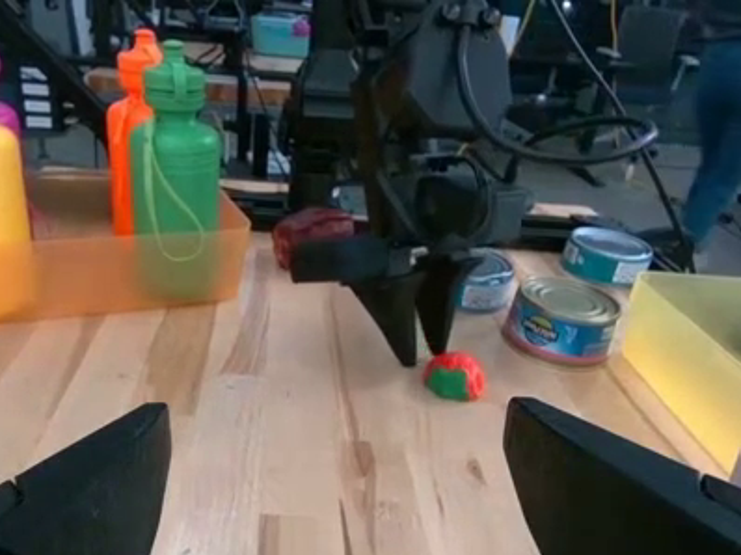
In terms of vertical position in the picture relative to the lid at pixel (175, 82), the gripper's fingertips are further down.
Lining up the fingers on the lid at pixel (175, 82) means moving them 10 cm left and 7 cm up.
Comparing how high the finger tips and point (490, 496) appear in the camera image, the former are higher.
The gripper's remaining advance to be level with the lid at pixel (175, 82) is 39 cm.
